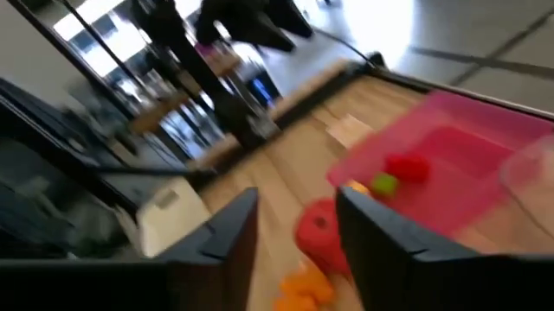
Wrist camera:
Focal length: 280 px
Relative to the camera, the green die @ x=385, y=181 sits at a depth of 18.2 inches.
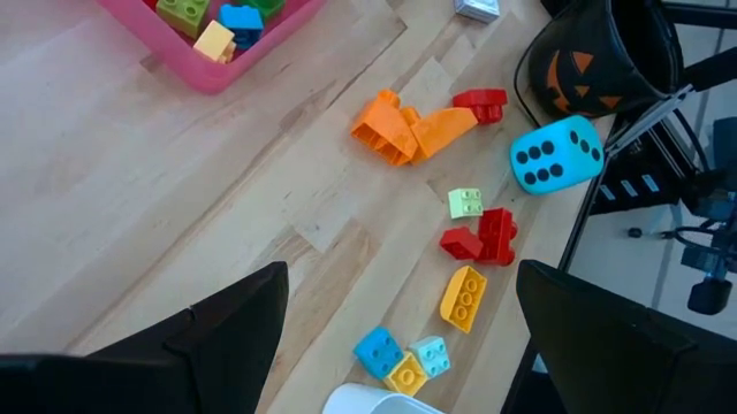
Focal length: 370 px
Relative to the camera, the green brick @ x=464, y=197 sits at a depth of 16.5 inches.
